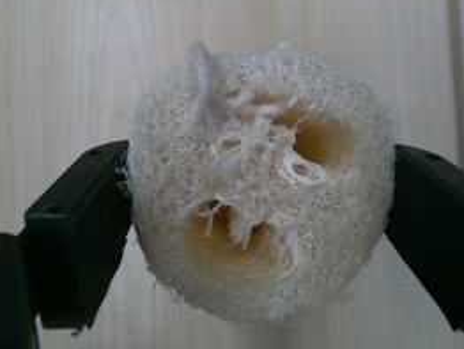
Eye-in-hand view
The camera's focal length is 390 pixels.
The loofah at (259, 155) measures 51 millimeters across.
